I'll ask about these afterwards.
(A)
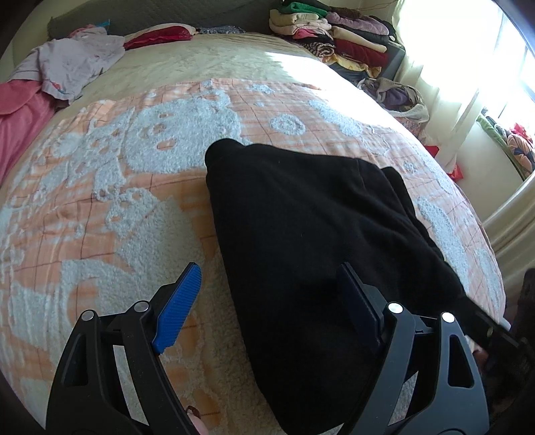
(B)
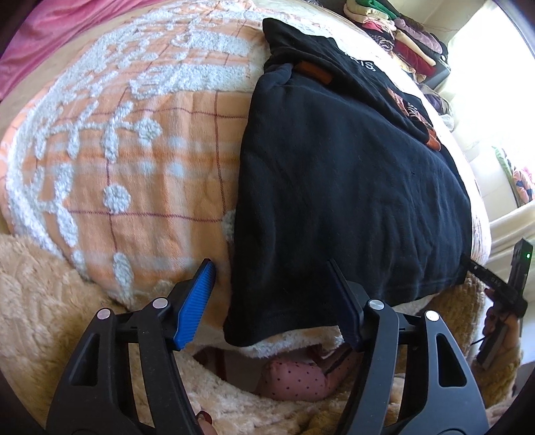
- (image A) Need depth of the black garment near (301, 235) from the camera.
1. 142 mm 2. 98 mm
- 1.
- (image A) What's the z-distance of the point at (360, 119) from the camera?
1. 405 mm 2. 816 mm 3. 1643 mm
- 1.
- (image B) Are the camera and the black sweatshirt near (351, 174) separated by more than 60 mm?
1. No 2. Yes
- 2.
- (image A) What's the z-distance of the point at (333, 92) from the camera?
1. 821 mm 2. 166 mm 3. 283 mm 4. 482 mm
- 4.
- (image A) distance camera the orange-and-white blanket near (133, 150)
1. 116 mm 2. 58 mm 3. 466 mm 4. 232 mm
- 4.
